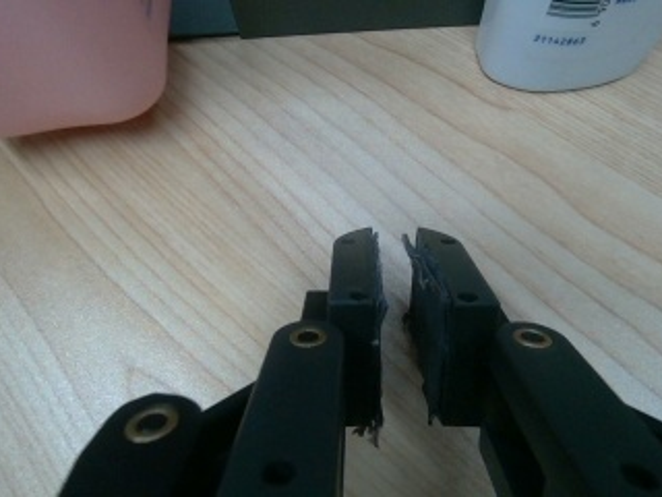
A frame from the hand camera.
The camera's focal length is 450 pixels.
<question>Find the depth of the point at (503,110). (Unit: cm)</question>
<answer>Depth: 13.8 cm.</answer>
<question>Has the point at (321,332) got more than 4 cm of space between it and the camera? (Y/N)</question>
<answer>Y.</answer>
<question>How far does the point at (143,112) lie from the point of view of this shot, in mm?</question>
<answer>Its depth is about 149 mm.</answer>
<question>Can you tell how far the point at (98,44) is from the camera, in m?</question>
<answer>Maybe 0.117 m.</answer>
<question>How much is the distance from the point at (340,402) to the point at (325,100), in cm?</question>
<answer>Around 11.0 cm.</answer>
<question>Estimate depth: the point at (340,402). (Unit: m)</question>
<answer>About 0.059 m.</answer>
